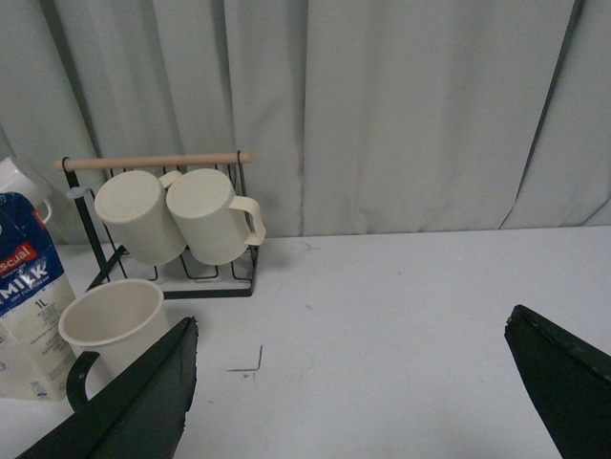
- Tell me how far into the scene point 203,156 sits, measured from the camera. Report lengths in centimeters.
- about 48.1 cm
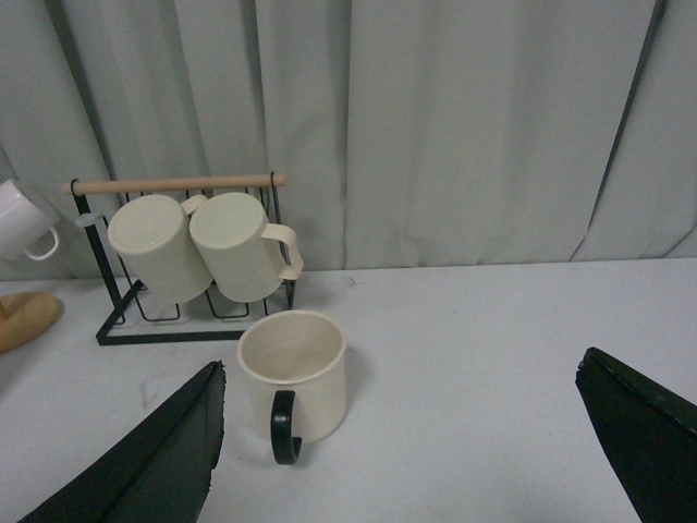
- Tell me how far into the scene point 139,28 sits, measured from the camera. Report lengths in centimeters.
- about 42.8 cm
